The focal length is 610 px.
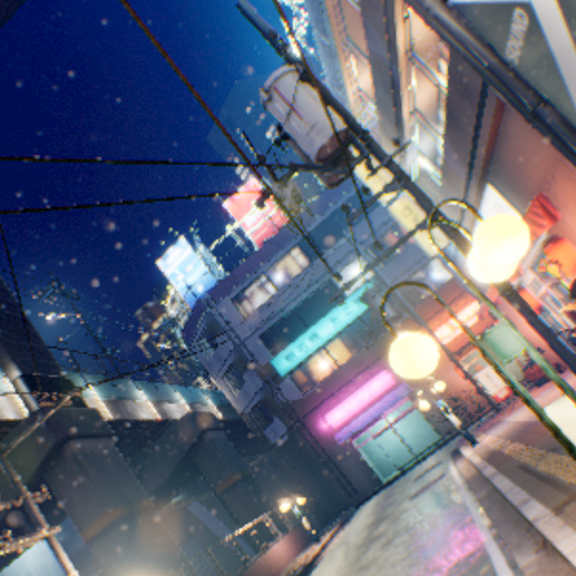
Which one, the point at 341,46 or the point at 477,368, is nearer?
the point at 341,46

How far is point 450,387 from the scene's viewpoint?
115ft

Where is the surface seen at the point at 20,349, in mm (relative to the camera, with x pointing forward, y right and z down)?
(21418, -9870, 2324)

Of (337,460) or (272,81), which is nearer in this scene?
(272,81)

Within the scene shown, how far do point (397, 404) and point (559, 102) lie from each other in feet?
89.3

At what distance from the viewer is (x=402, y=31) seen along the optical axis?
1473cm

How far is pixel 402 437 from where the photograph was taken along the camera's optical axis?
38000mm

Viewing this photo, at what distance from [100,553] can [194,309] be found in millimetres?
22223

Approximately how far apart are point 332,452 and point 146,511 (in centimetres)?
1673

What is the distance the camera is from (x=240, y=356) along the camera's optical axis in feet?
124

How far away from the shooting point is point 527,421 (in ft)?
49.7

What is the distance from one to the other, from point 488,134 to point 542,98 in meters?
3.39

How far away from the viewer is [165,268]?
137 ft

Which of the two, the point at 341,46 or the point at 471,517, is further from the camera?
the point at 341,46

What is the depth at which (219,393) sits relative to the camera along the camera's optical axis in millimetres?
43886

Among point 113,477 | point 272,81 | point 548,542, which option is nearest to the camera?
point 548,542

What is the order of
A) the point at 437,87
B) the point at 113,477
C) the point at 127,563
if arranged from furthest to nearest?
1. the point at 113,477
2. the point at 127,563
3. the point at 437,87

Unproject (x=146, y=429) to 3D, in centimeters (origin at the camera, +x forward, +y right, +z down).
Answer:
(3058, -746, 751)

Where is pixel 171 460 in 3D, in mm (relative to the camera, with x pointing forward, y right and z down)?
(32038, -6464, 9564)

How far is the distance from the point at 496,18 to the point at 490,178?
22.6ft

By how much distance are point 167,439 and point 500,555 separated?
27.6 m

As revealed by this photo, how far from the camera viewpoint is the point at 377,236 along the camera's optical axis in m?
37.6

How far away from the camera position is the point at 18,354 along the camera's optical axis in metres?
21.0
